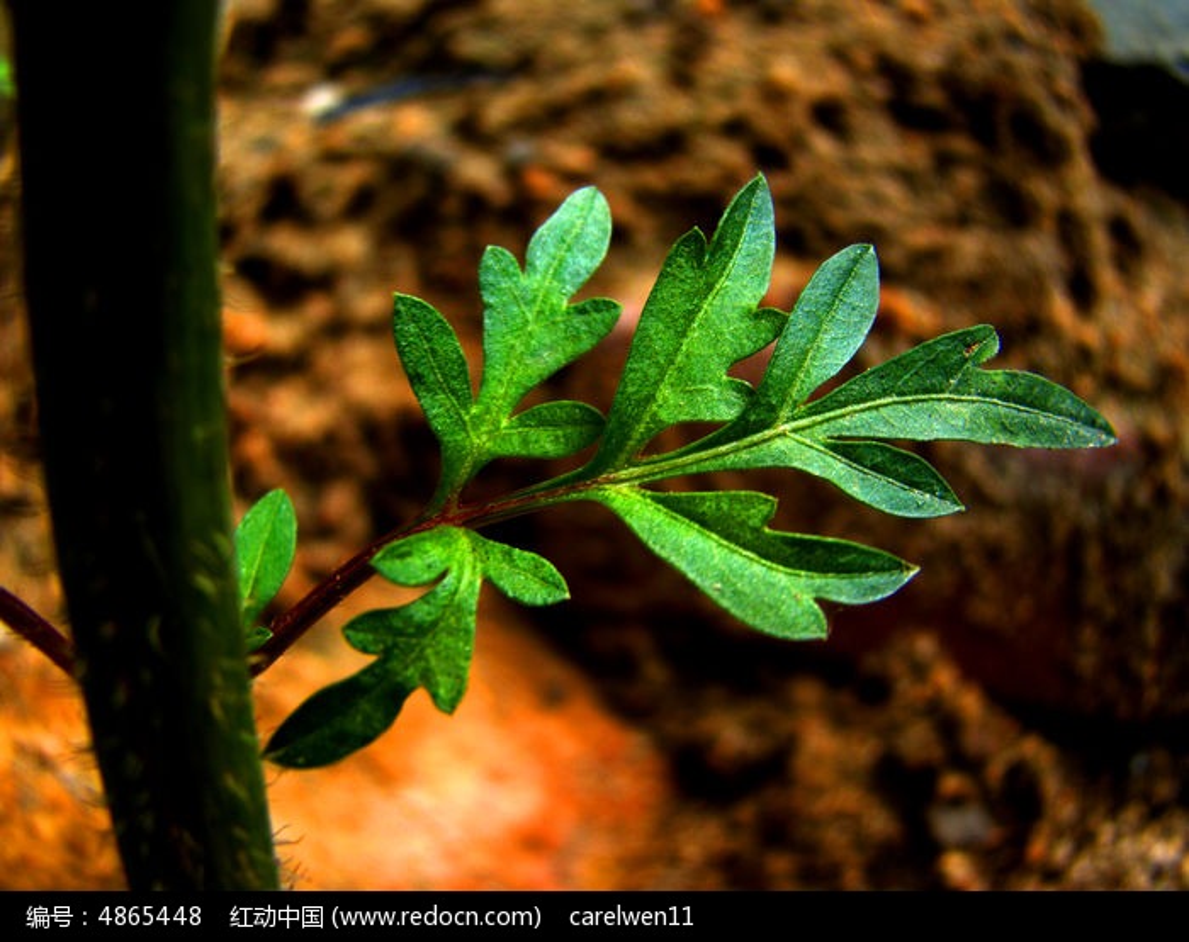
* **far object the spot at pixel x=131, y=104 vs the sprig of leaves at x=620, y=448:** the sprig of leaves at x=620, y=448
* **far object the spot at pixel x=101, y=80 vs the green leaf at x=755, y=559:** the green leaf at x=755, y=559
* **point-to-point distance the green leaf at x=755, y=559–the spot at pixel x=524, y=357:** 2.2 cm
